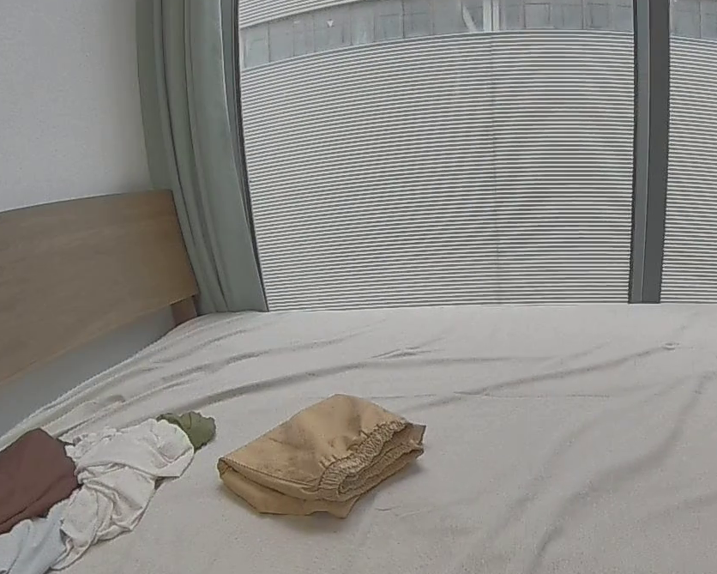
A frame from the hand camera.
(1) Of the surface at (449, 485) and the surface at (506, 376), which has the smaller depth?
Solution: surface at (449, 485)
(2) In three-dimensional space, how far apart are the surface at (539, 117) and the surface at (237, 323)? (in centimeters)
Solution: 118.0
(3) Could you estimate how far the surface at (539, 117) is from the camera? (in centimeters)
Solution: 135.0
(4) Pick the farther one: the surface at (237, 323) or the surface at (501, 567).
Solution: surface at (237, 323)
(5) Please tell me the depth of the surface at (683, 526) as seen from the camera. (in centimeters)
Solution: 33.4
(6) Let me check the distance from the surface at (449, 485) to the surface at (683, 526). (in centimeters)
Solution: 28.9
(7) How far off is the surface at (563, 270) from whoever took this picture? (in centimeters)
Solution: 140.1
